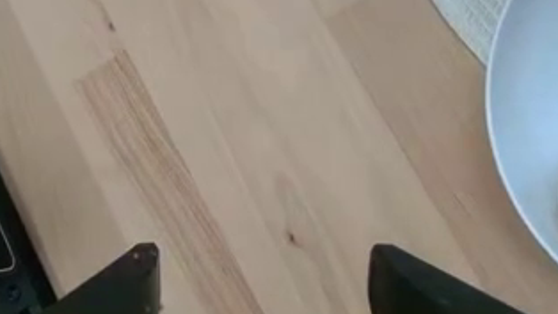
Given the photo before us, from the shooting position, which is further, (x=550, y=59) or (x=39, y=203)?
(x=39, y=203)

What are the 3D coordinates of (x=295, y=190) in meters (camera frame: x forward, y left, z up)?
(0.280, -0.007, -0.016)

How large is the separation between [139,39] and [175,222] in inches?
3.85

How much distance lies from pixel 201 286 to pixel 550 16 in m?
0.200

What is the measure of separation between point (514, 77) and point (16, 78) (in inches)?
9.89

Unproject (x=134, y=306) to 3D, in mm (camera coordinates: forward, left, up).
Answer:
(76, 20, -20)

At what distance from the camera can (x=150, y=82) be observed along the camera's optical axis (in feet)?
0.969

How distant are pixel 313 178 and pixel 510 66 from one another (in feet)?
0.322

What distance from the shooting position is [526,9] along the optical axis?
0.256m

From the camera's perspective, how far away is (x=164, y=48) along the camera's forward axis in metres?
0.296

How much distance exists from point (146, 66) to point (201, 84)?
0.032 m

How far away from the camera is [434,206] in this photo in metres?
0.270

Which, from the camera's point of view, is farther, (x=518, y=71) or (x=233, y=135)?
(x=233, y=135)

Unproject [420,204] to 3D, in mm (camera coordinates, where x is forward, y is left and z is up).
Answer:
(271, -64, -22)

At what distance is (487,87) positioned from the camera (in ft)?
0.810

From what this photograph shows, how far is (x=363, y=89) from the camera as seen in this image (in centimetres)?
27.9

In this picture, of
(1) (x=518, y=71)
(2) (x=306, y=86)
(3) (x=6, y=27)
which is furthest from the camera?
(3) (x=6, y=27)

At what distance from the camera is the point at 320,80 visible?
0.926ft

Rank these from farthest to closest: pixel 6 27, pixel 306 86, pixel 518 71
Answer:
pixel 6 27
pixel 306 86
pixel 518 71

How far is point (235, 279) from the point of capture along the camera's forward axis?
11.05 inches

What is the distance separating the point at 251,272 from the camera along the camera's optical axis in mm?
280
